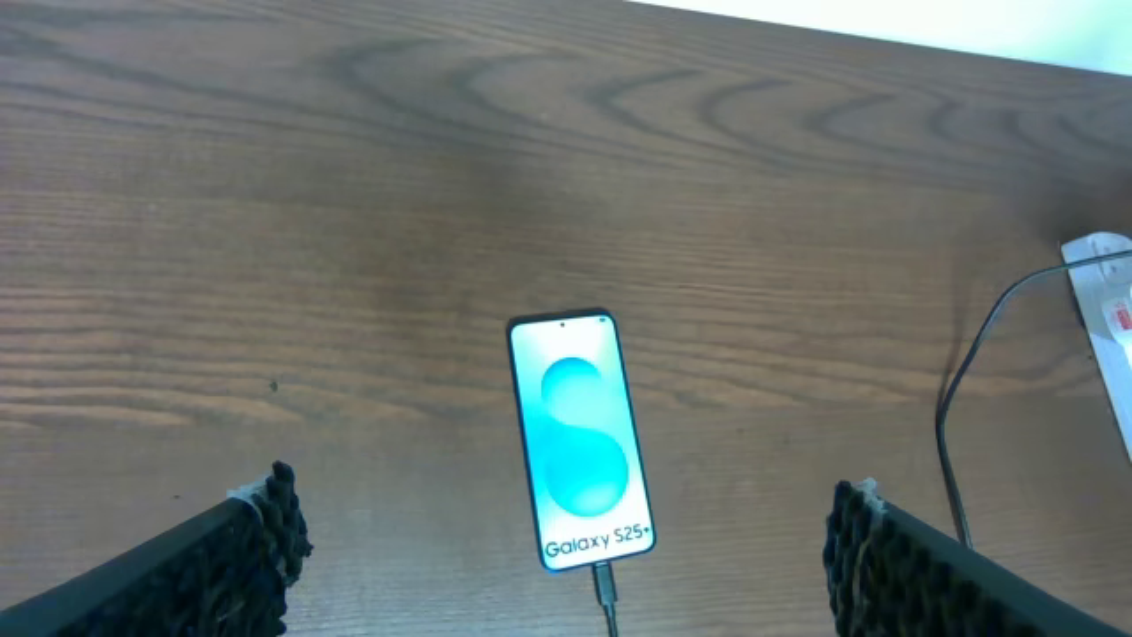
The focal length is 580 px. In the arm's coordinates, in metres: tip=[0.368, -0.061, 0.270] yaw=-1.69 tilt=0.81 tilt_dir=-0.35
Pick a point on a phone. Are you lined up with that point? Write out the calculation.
Phone: at (588, 485)
Going straight down, the gripper lands at: (459, 513)
Error right in the image: about 0.077 m
Error up in the image: about 0.017 m
Image right, in the arm's axes = (cos(yaw), sin(yaw)) = (cos(-1.69), sin(-1.69)) = (-0.119, -0.993)
Image up, in the arm's axes = (-sin(yaw), cos(yaw)) = (0.993, -0.119)
Move = error right * image right + error up * image up = 0.077 * (-0.119, -0.993) + 0.017 * (0.993, -0.119) = (0.008, -0.078) m
New position = tip + move = (0.368, -0.061) + (0.008, -0.078) = (0.376, -0.139) m
Length of the move = sqrt(0.008^2 + (-0.078)^2) = 0.078 m
Lined up (within 0.02 m)? 0.078 >= 0.02, so no
